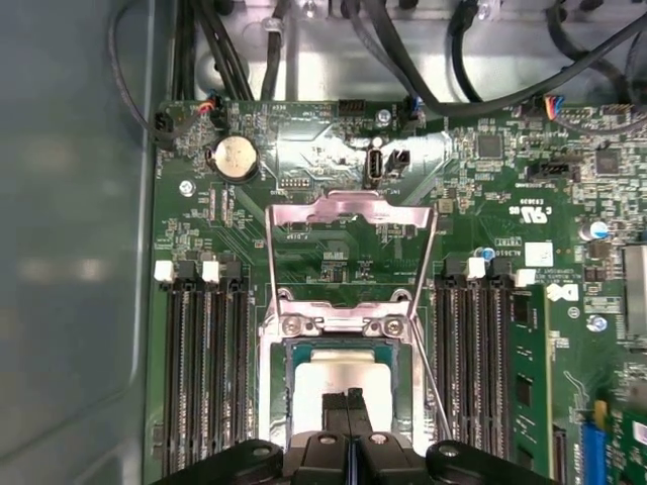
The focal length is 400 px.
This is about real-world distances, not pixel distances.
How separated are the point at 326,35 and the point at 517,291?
0.530 ft

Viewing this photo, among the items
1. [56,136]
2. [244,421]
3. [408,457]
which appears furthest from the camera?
[244,421]

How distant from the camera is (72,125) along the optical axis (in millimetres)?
133

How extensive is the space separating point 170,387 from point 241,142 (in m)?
0.118

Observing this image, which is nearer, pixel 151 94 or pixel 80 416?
pixel 80 416

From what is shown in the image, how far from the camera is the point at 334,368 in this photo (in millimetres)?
178

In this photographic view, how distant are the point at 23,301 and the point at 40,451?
4.6 cm

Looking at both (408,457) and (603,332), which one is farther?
(603,332)

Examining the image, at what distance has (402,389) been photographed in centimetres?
18.2

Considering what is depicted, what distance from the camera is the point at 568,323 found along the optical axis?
188mm

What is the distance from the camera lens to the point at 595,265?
190mm

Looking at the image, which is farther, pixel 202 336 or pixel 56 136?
pixel 202 336

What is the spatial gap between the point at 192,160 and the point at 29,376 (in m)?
0.114

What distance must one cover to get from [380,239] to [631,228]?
0.401 feet

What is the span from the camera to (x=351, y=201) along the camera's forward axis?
140mm

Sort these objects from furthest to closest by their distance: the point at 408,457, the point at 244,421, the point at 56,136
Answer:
1. the point at 244,421
2. the point at 56,136
3. the point at 408,457

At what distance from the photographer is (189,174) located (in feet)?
0.634

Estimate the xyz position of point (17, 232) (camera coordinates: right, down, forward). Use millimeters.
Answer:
(-84, -4, 109)

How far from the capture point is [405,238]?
19.1cm

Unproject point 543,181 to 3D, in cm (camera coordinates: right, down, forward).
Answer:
(10.7, -3.1, 19.2)

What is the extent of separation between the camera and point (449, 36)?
0.699ft

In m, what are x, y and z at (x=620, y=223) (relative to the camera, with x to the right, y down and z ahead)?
(0.144, -0.011, 0.192)

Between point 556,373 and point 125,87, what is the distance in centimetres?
22.6
